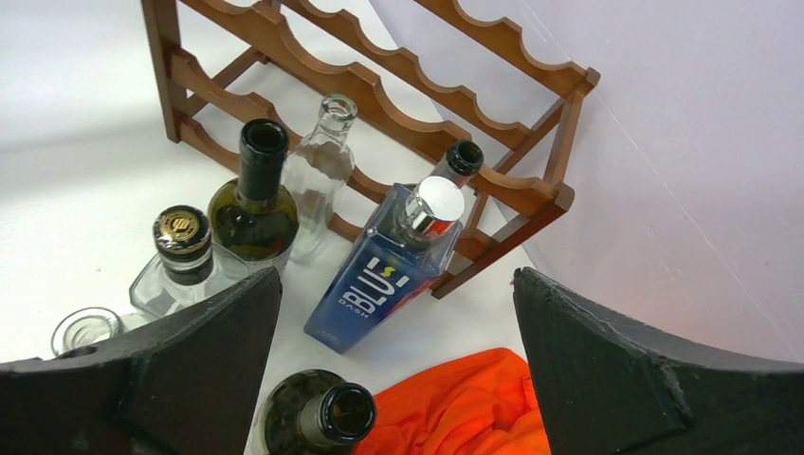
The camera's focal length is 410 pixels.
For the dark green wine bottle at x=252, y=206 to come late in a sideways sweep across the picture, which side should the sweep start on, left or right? Right
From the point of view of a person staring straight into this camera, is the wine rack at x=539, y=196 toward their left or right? Left
